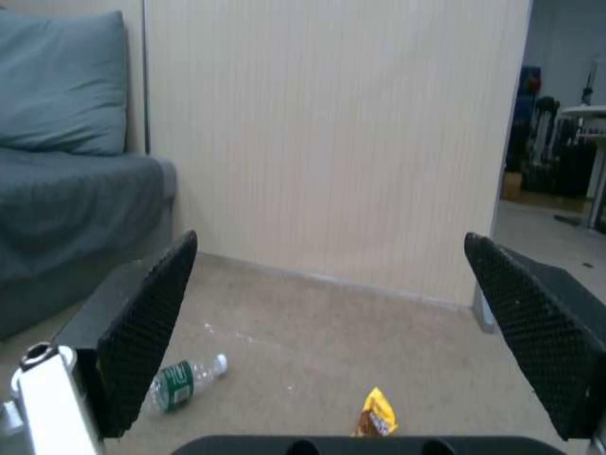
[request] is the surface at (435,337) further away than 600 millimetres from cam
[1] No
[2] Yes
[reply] 2
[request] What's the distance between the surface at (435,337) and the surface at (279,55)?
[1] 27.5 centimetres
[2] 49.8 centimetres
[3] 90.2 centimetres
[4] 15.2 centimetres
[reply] 3
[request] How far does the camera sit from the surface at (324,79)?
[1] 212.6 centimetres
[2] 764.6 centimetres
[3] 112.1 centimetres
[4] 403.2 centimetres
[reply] 3
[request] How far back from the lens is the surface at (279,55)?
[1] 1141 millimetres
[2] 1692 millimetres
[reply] 1
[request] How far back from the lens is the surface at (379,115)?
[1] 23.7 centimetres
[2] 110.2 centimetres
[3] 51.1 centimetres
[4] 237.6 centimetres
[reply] 2
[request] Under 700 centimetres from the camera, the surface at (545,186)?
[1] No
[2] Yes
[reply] 2
